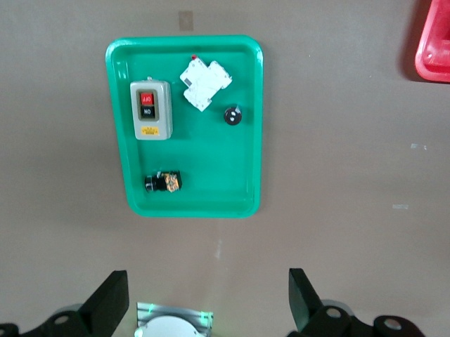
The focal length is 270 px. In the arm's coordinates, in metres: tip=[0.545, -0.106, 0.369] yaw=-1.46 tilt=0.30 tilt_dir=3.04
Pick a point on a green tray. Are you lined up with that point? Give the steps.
Green tray: pixel (216, 154)
Where the gripper would land: (233, 131)
Gap right in the picture ≈ -0.034 m
Gap up in the picture ≈ -0.044 m
Picture right, in the arm's axes = (cos(yaw), sin(yaw)) = (cos(-1.46), sin(-1.46)) = (0.111, -0.994)
Picture up, in the arm's axes = (-sin(yaw), cos(yaw)) = (0.994, 0.111)
Move = gap right × picture right + gap up × picture up = -0.034 × (0.111, -0.994) + (-0.044) × (0.994, 0.111) = (-0.048, 0.029) m
New position = tip + move = (0.545, -0.106) + (-0.048, 0.029) = (0.497, -0.077) m
Distance to move = √((-0.048)² + 0.029²) = 0.056 m
Lined up (within 0.02 m)? 0.056 ≥ 0.02, so no
